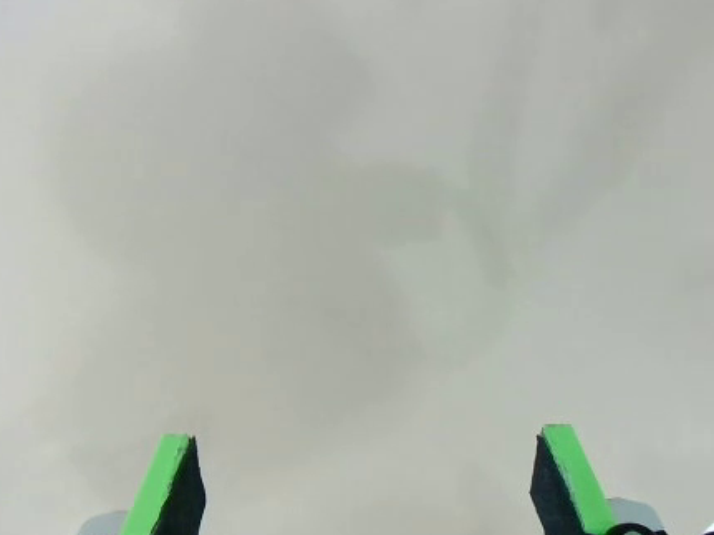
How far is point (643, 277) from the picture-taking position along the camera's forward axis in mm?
279

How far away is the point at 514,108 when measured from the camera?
0.898 feet

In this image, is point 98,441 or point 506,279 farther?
point 98,441

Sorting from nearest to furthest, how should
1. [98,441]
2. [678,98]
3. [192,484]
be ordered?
1. [192,484]
2. [678,98]
3. [98,441]

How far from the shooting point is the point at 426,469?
0.299 metres

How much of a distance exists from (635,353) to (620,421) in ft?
0.123

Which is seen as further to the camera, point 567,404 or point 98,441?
point 98,441

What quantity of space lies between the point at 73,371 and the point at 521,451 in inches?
9.67

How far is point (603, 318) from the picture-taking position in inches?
11.15

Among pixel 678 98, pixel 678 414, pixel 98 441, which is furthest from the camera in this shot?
pixel 98 441

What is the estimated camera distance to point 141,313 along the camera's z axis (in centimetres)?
29.9

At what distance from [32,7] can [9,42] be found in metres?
0.024

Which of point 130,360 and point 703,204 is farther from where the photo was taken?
point 130,360

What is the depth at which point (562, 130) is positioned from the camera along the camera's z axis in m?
0.273

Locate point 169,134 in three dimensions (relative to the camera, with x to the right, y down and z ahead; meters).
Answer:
(-0.094, -0.066, 0.286)

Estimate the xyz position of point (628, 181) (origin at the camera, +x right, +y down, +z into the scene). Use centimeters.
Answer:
(13.3, -4.3, 27.4)

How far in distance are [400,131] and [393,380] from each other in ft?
0.396

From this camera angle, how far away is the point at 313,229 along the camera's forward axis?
0.943 feet

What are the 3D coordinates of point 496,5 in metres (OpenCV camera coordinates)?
(0.067, -0.127, 0.267)

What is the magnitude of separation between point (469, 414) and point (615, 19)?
21.3 cm

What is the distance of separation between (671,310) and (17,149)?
361mm

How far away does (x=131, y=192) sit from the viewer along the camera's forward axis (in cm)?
29.2

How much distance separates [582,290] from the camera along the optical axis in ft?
0.926
